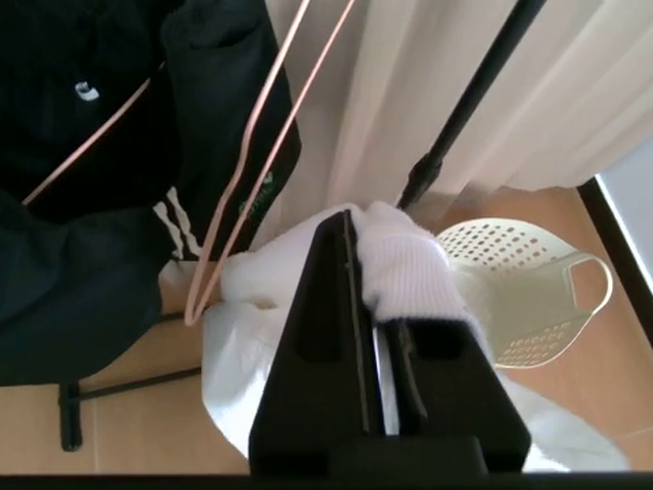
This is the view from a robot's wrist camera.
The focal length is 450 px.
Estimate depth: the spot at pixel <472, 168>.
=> 1.22 metres
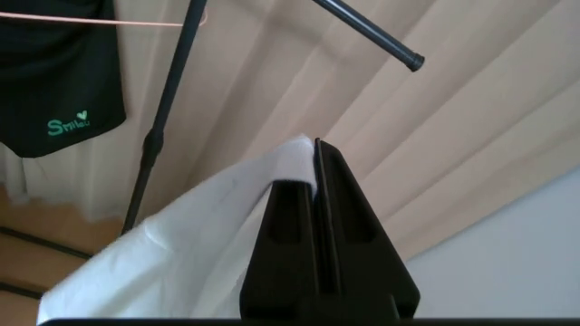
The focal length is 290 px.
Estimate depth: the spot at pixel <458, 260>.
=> 0.94 metres
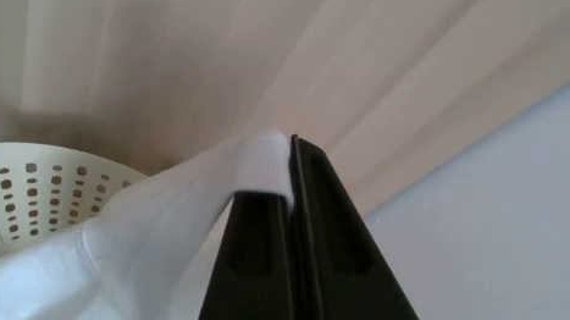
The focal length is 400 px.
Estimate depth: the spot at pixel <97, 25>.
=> 0.58 metres
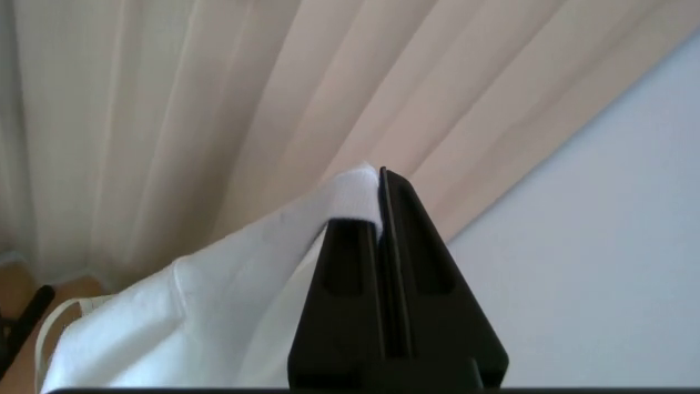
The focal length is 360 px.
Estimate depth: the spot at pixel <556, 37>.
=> 0.56 metres
